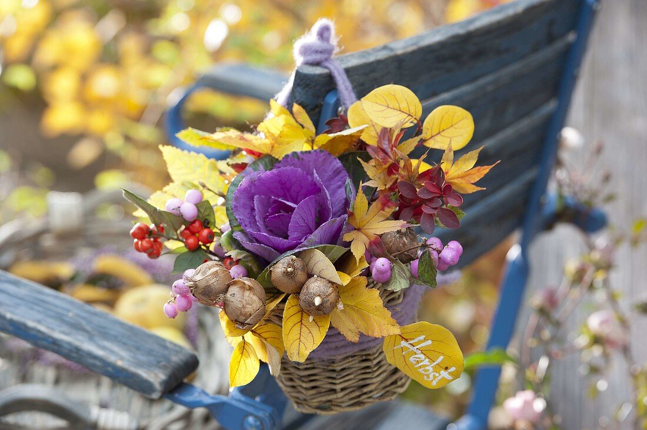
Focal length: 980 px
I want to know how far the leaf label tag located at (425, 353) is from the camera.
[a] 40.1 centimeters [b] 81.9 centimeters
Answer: [b] 81.9 centimeters
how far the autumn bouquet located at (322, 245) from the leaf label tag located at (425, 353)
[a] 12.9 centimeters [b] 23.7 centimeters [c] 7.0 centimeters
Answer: [a] 12.9 centimeters
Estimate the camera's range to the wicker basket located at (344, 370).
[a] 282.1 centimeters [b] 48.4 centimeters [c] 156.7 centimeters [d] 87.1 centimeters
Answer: [d] 87.1 centimeters
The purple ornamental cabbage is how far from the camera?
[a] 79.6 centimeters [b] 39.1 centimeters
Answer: [a] 79.6 centimeters
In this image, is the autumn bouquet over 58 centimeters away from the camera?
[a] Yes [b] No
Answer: [a] Yes
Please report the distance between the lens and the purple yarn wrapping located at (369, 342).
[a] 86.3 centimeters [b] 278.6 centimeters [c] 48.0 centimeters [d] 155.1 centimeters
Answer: [a] 86.3 centimeters
